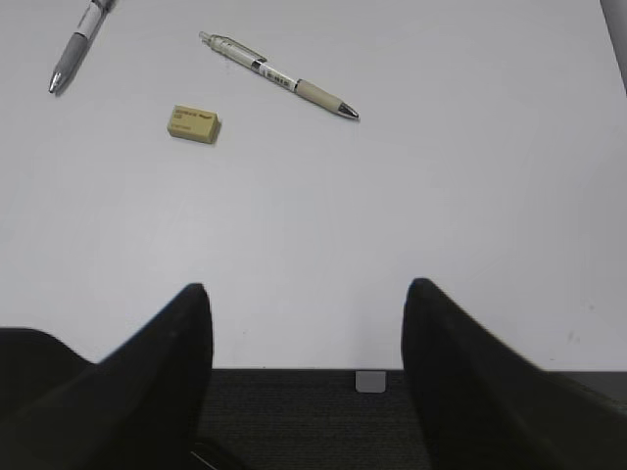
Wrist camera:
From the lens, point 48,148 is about 35.4cm away.
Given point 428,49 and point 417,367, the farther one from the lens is point 428,49.
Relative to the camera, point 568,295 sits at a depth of 32.7cm.
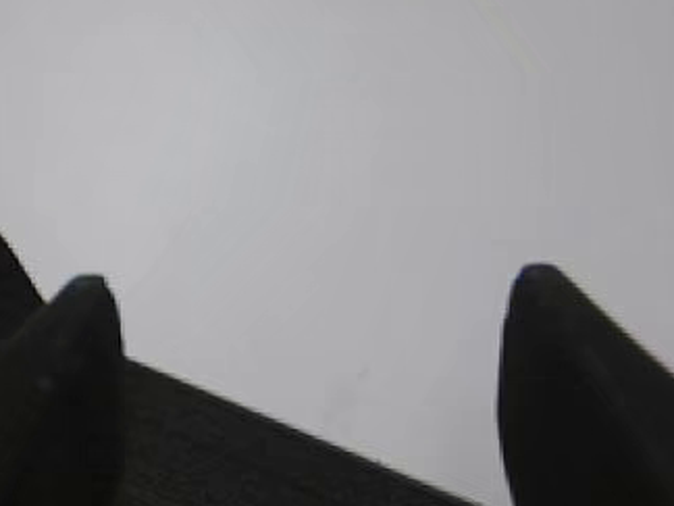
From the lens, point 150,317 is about 31.9cm away.
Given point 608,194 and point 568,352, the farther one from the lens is point 608,194.
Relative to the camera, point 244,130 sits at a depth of 33.7cm.
